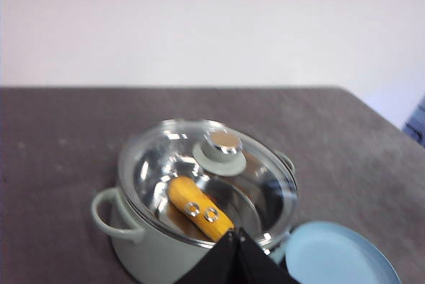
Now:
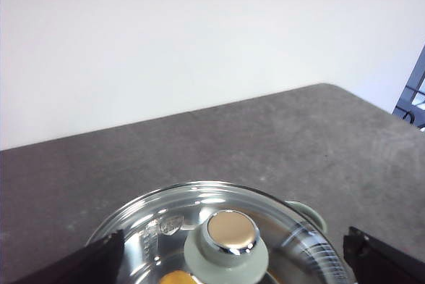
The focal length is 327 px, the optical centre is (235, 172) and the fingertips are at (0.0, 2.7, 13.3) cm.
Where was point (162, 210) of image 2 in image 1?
[182, 134]
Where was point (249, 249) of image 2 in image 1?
[233, 153]
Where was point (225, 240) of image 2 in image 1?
[220, 143]
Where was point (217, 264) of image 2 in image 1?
[211, 159]
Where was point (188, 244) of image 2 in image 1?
[196, 149]
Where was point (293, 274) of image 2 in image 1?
[260, 196]
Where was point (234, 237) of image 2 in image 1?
[225, 143]
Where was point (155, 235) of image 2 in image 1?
[175, 154]
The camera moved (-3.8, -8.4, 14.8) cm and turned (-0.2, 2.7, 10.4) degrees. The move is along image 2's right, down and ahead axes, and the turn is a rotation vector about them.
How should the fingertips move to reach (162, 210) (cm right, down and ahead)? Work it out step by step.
Same point in image 1: (182, 134)
Lens distortion: small
Without the rotation = (182, 134) rotated by (0.2, -2.7, -10.4) degrees = (160, 144)
Parallax in y = 144 - 210 = -66 px
Pixels from centre = 144 - 172 = -28 px
Depth = (focal length * move down - pixels from centre * move ahead) / parallax = (327 * (-8.4) - (-28) * 14.8) / (-66) = (-2746.8 - (-414.4)) / (-66) = -2332.4 / (-66) = 35.3 cm
Right of the camera = (x - centre x) * depth / focal length = (162 - 235) * 35.3 / 327 = -7.9 cm
Down from the camera = (y - centre y) * depth / focal length = (210 - 172) * 35.3 / 327 = 4.1 cm
Offset = (right, down, depth) - fingertips = (-7.9, 4.1, 35.3) - (0.0, 2.7, 13.3) = (-7.9, 1.4, 22.0) cm
Is that point where the fingertips would close? no
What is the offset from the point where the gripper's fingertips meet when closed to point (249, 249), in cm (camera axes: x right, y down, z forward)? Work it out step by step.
Same point in image 1: (233, 153)
Lens distortion: small
Without the rotation = (233, 153) rotated by (0.2, -2.7, -10.4) degrees = (214, 154)
Parallax in y = 154 - 249 = -95 px
Pixels from centre = 154 - 172 = -18 px
Depth = (focal length * move down - pixels from centre * move ahead) / parallax = (327 * (-8.4) - (-18) * 14.8) / (-95) = (-2746.8 - (-266.4)) / (-95) = -2480.4 / (-95) = 26.1 cm
Right of the camera = (x - centre x) * depth / focal length = (249 - 235) * 26.1 / 327 = 1.1 cm
Down from the camera = (y - centre y) * depth / focal length = (249 - 172) * 26.1 / 327 = 6.1 cm
Offset = (right, down, depth) - fingertips = (1.1, 6.1, 26.1) - (0.0, 2.7, 13.3) = (1.1, 3.4, 12.8) cm
Is that point where the fingertips would close? no
